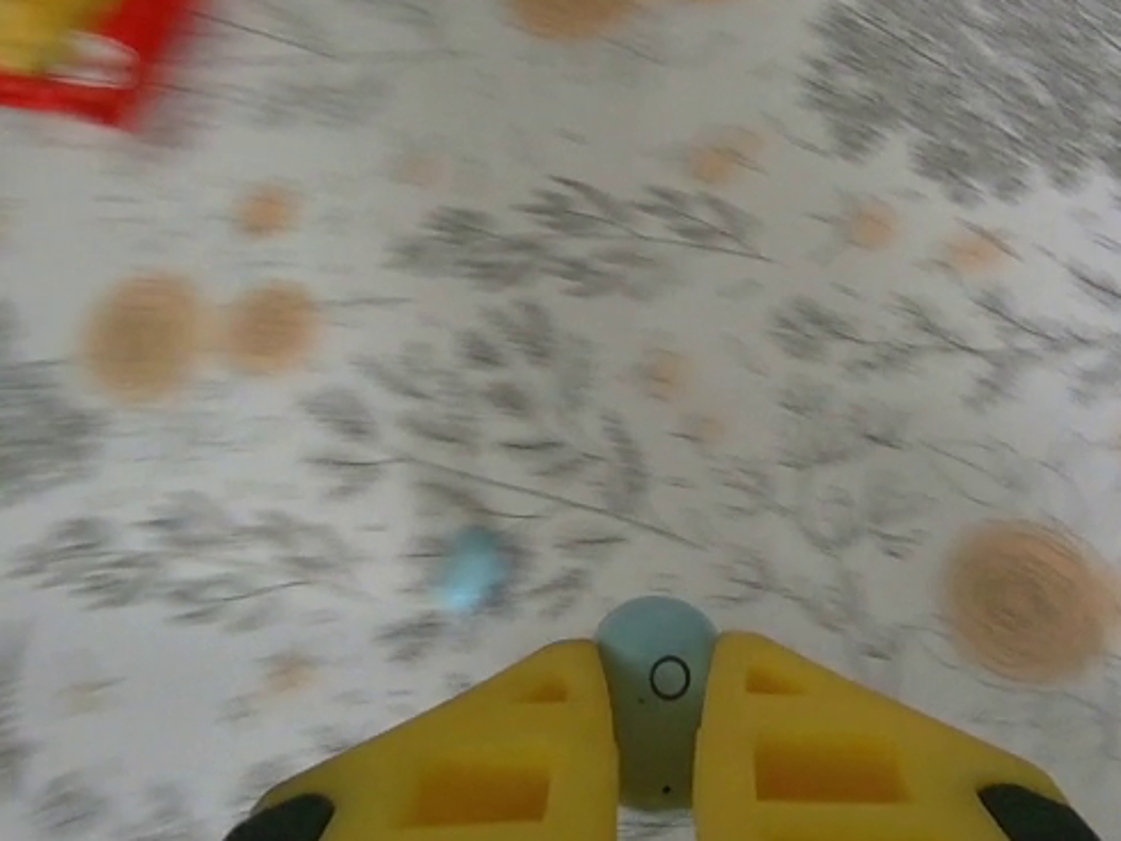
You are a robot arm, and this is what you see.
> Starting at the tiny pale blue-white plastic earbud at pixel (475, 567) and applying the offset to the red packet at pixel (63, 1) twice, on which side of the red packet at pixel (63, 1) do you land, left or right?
left
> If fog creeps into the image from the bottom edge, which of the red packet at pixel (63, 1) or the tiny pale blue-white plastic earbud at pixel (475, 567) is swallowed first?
the tiny pale blue-white plastic earbud
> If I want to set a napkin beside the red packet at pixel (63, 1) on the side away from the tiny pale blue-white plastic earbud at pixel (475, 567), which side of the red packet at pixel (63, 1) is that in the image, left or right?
left
